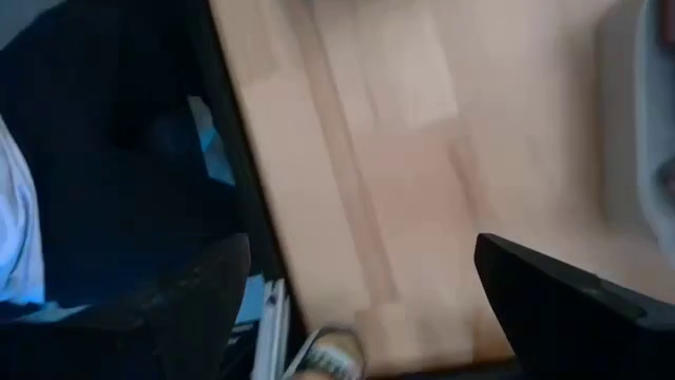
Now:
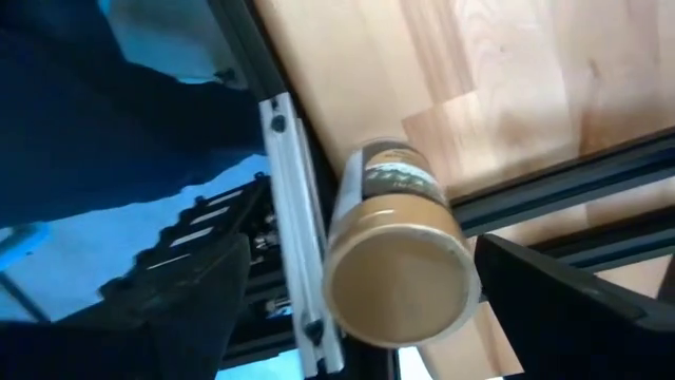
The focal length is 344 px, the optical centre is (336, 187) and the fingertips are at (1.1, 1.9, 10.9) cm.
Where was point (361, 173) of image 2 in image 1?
[307, 349]
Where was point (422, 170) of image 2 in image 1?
[351, 359]
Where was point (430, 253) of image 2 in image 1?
out of view
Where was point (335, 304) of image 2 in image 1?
out of view
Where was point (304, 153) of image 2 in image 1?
[282, 326]
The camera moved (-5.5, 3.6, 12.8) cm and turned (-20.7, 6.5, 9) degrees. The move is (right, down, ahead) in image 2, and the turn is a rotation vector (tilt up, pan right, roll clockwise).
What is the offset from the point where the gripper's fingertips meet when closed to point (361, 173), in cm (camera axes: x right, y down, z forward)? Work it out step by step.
Same point in image 1: (307, 349)
Lens distortion: small
With the camera's turn undone = (307, 349) rotated by (20.7, -6.5, -9) degrees = (286, 221)
Parallax in x = 286 - 361 = -75 px
Pixels from centre = 286 - 336 = -50 px
Depth = (focal length · move right - pixels from centre · move ahead) / parallax = (344 · (-5.5) - (-50) · 12.8) / (-75) = (-1892 - (-640)) / (-75) = -1252 / (-75) = 16.7 cm
Right of the camera = (x - centre x) · depth / focal length = (361 - 336) · 16.7 / 344 = 1.2 cm
Down from the camera = (y - centre y) · depth / focal length = (173 - 187) · 16.7 / 344 = -0.7 cm
From the fingertips = (right, down, depth) - fingertips = (1.2, -0.7, 16.7) - (1.1, 1.9, 10.9) = (0.1, -2.6, 5.8) cm
Between the fingers? no
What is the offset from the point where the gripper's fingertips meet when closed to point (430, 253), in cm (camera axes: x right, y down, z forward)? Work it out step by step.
Same point in image 1: out of view, so can't triangulate
Depth ≈ 12.5 cm
Right of the camera = (x - centre x) · depth / focal length = (430 - 336) · 12.5 / 344 = 3.4 cm
Down from the camera = (y - centre y) · depth / focal length = (253 - 187) · 12.5 / 344 = 2.4 cm
From the fingertips = (right, down, depth) - fingertips = (3.4, 2.4, 12.5) - (1.1, 1.9, 10.9) = (2.3, 0.5, 1.6) cm
Between the fingers? maybe
